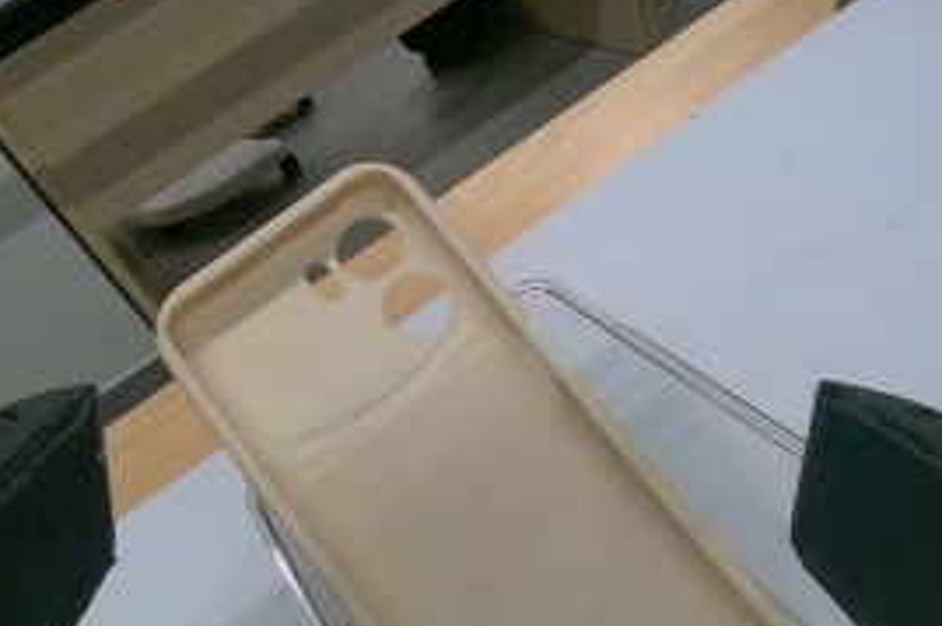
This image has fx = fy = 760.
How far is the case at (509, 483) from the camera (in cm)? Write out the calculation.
Actual size ≈ 7.9 cm
Opposite edges: (345, 607), (600, 416)
Size in the image = √((600 − 345)² + (607 − 416)²) = 319 px
Depth = focal length × actual size ÷ size in the image = 760 × 7.9 ÷ 319 = 18.8 cm
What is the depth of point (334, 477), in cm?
19.6
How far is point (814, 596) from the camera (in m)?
0.196
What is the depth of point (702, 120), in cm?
34.8
